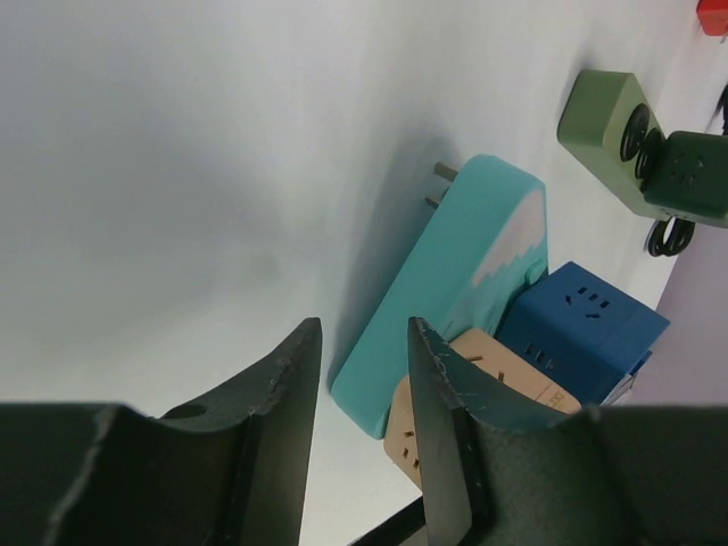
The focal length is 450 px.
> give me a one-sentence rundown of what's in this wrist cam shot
Dark gripper fingers are over a pale surface with a teal plug adapter, peach and blue blocks with socket slots, and green items and a black cord toward the upper right.
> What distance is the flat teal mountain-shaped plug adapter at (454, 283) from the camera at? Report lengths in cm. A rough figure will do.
Approx. 18 centimetres
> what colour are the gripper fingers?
dark grey to black
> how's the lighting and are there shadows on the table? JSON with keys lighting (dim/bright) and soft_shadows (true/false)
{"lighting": "dim", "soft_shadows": true}
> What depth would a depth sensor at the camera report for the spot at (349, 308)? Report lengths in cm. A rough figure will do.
Approx. 20 centimetres
